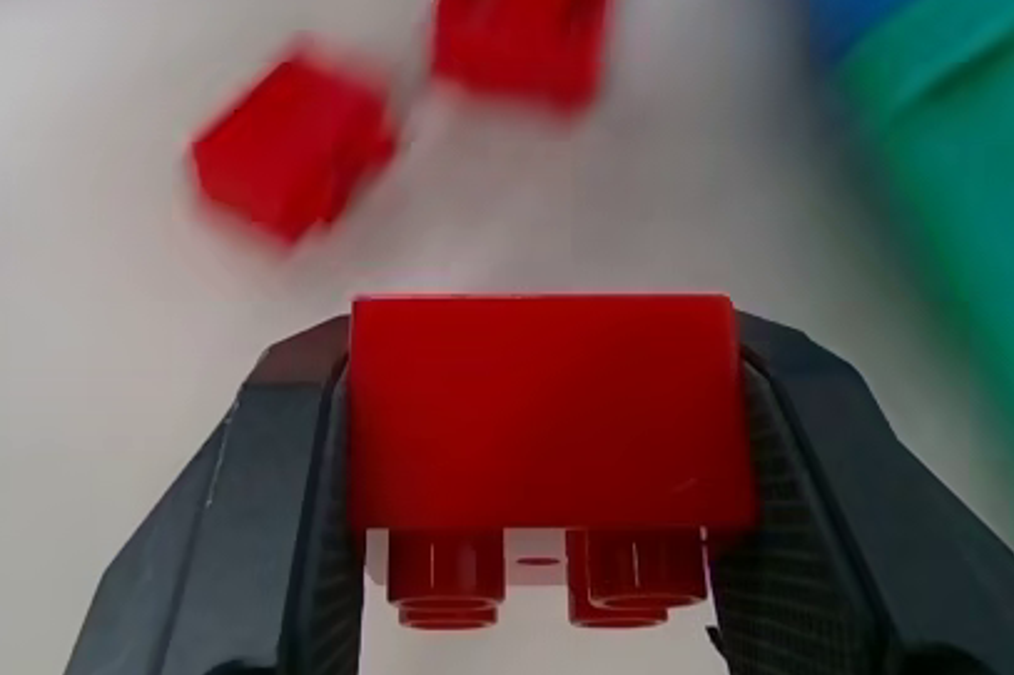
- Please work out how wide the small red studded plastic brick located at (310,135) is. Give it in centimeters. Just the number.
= 3.4
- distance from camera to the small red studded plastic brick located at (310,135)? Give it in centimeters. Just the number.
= 16.7
